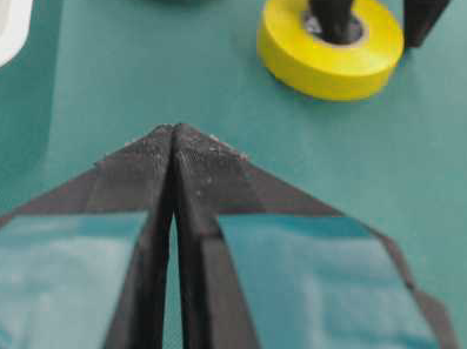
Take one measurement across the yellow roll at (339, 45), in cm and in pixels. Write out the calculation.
Real size: about 7.5 cm
Edge pixels: (258, 31), (402, 56)
Size in pixels = sqrt((402 - 258)^2 + (56 - 31)^2) = 146 px
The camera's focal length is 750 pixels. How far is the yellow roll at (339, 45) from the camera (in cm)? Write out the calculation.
Depth = focal length * real size / size in pixels = 750 * 7.5 / 146 = 38.5 cm
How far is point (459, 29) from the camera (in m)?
0.440
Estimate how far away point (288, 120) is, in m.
0.372
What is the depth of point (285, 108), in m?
0.377
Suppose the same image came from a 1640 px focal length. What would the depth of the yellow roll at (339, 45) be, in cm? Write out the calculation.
Depth = focal length * real size / size in pixels = 1640 * 7.5 / 146 = 84.2 cm
